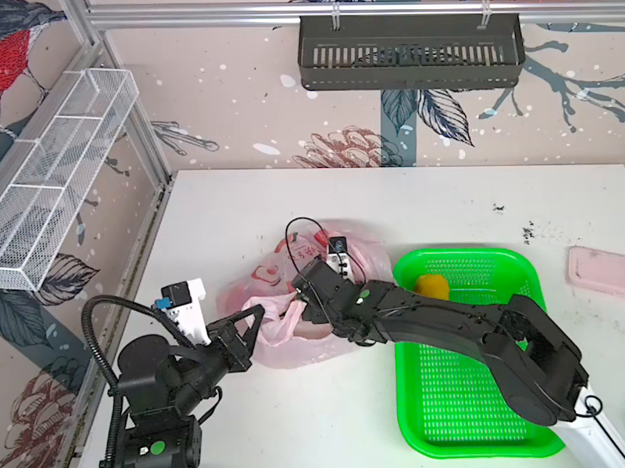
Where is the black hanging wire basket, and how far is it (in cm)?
(336, 52), 97.4 cm
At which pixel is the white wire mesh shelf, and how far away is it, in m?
(16, 243), 0.718 m
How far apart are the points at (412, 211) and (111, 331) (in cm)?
68.6
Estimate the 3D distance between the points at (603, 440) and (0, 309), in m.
0.865
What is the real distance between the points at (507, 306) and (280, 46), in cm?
72.8
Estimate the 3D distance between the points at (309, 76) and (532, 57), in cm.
48.4
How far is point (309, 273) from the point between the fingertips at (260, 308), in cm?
9.7
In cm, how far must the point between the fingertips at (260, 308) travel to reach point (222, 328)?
10.2
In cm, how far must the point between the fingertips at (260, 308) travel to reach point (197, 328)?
10.7
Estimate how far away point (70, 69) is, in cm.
92.4
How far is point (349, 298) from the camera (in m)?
0.760
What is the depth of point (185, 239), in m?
1.135
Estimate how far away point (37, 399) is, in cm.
83.5
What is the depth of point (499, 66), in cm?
95.9
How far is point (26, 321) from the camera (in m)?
0.818
